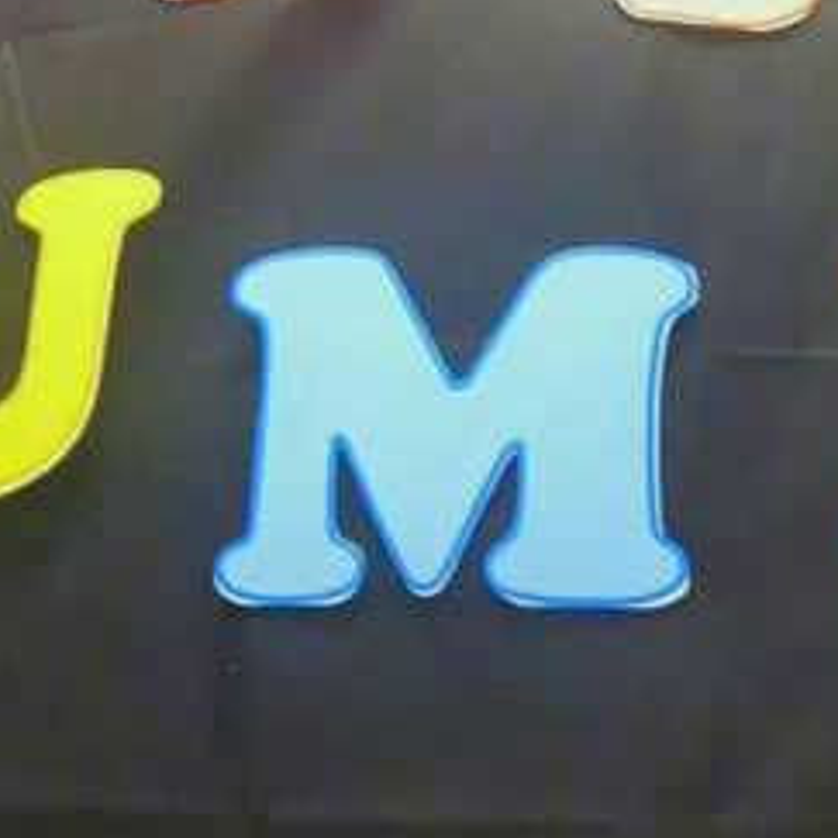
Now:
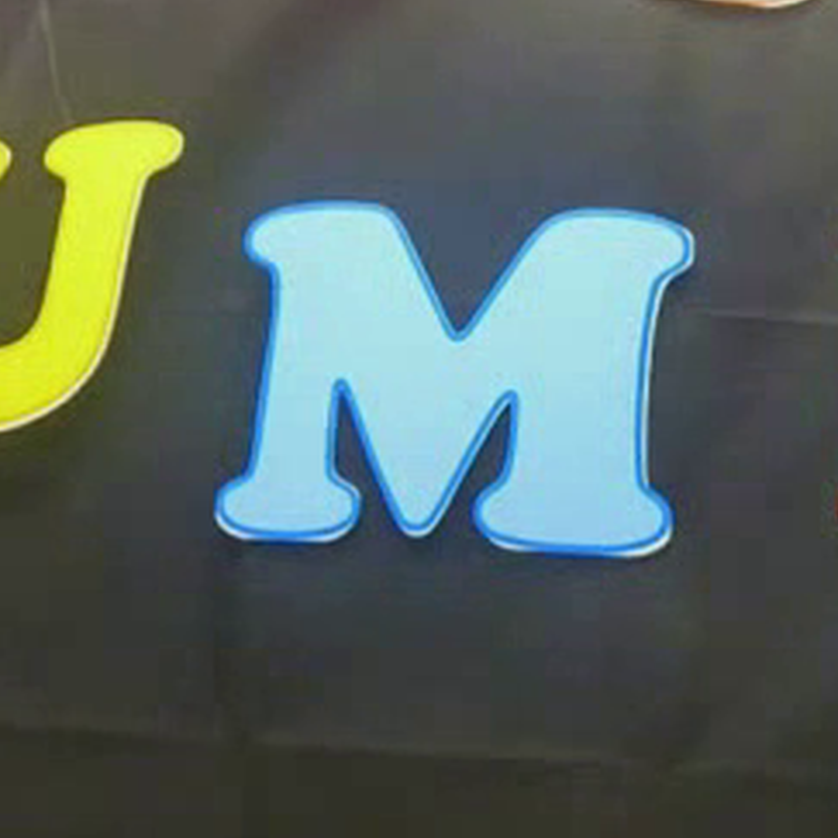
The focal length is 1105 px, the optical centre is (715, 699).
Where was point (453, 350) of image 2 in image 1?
[454, 399]
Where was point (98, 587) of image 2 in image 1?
[97, 660]
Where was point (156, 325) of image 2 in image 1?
[143, 382]
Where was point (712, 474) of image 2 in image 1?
[728, 518]
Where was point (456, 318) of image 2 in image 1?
[456, 366]
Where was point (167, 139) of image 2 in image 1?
[144, 186]
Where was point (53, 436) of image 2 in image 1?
[42, 502]
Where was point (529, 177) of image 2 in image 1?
[522, 215]
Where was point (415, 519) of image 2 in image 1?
[423, 577]
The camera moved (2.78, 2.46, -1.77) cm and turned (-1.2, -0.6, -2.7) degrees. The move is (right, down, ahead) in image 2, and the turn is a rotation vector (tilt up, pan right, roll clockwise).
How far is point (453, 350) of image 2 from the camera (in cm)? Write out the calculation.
In image 1: (454, 399)
Lens distortion: too large to triangulate
Depth by eye ~ 79.3 cm
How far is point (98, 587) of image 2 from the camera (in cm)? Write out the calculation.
In image 1: (97, 660)
Lens distortion: too large to triangulate
Depth by eye ~ 79.1 cm
